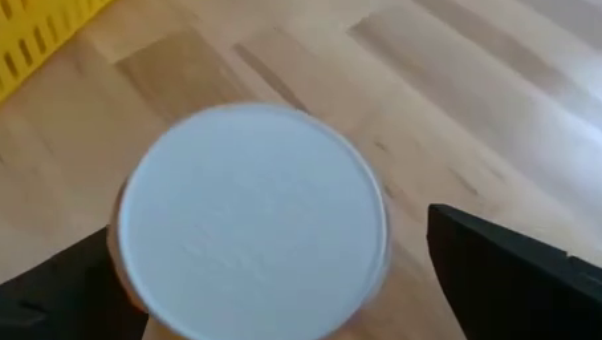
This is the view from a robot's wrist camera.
Input: Which is the far one, the spot at x=395, y=230 or the spot at x=334, y=160? Answer in JSON.
Output: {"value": "spot at x=395, y=230"}
Input: What's the depth to the spot at x=98, y=316 (cm)? Answer in JSON.
Output: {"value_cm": 7.1}
Input: From where this photo was taken, how far away is the spot at x=596, y=302 (cm)? Answer in JSON.
Output: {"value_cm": 6.5}
